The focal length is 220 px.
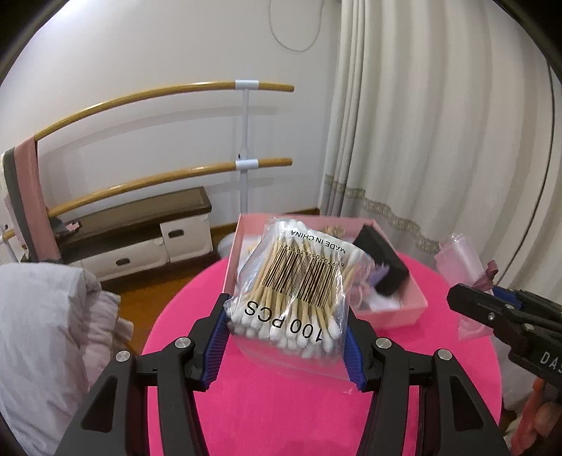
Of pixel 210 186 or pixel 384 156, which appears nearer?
pixel 384 156

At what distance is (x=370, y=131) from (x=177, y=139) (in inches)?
51.71

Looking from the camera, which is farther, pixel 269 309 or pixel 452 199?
pixel 452 199

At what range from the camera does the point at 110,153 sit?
1.090 metres

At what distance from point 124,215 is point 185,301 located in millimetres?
1227

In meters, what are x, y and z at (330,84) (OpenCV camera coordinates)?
(0.453, -1.290, 1.524)

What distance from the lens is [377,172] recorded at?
1285 millimetres

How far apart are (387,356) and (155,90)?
1.307 m

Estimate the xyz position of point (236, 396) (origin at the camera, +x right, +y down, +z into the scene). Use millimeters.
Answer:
(-48, 190, 201)

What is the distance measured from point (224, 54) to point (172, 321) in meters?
1.574

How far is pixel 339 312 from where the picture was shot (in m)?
0.093

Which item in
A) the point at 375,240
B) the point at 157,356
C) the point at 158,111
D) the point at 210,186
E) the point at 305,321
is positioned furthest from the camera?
the point at 210,186

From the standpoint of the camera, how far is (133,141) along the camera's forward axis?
113.1 cm

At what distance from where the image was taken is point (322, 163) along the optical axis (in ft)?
6.432

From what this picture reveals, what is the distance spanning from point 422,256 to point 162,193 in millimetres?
1777

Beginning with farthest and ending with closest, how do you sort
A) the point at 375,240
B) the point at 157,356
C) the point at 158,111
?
the point at 158,111
the point at 375,240
the point at 157,356

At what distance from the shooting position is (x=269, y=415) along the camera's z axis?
0.184 m

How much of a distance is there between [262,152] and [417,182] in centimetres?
115.6

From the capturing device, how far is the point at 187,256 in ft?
4.555

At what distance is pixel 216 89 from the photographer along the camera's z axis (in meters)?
0.991

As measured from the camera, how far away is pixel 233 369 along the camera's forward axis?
0.756ft

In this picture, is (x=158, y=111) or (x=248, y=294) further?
(x=158, y=111)

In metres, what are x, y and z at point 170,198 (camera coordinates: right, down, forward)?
(-0.737, -0.249, 1.364)
